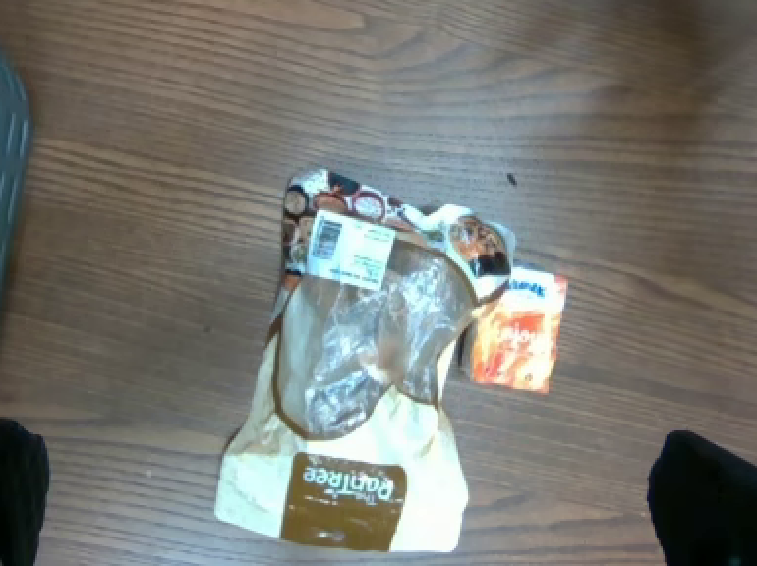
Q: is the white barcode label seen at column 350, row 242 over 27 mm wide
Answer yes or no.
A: yes
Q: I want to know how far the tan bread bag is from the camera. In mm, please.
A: approximately 374 mm
